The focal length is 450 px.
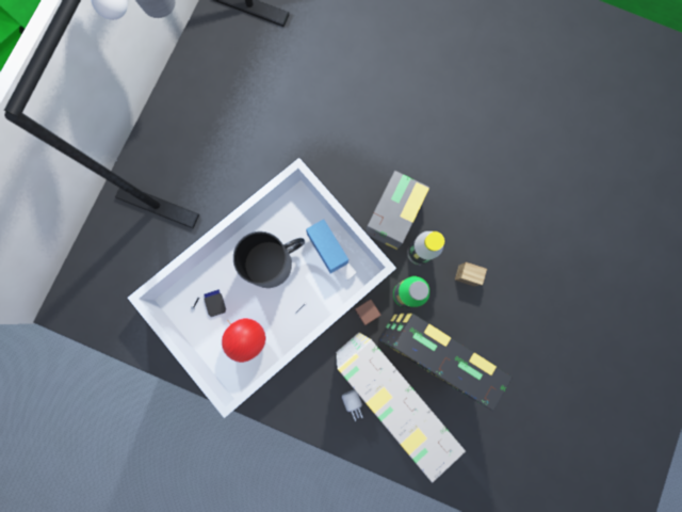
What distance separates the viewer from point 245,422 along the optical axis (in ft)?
5.634

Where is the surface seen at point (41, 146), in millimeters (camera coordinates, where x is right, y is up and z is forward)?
(-470, 171, 703)

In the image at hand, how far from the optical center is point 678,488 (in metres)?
1.712

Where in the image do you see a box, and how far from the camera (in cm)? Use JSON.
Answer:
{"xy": [445, 358], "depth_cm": 62.1}

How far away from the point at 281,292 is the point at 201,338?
0.168 meters

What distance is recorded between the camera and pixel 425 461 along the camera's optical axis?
548mm

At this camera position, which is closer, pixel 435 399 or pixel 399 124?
pixel 435 399

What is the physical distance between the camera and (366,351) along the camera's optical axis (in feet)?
1.851

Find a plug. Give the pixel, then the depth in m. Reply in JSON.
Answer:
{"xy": [214, 303], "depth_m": 0.827}

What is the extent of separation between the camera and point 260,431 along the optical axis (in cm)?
171.4

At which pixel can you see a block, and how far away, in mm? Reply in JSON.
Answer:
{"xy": [470, 274], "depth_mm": 807}

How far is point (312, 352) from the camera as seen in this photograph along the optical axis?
829mm

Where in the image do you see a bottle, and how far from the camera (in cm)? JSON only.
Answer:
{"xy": [425, 248], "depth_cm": 74.3}

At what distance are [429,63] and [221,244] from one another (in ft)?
1.816

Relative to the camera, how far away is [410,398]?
0.557 m

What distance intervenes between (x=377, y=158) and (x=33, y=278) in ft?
2.210

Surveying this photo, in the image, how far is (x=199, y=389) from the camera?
816 millimetres

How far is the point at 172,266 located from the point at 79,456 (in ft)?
4.491

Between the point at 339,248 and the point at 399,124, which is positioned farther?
the point at 399,124

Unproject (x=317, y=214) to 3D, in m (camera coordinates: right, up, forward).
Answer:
(-0.046, 0.079, 0.861)
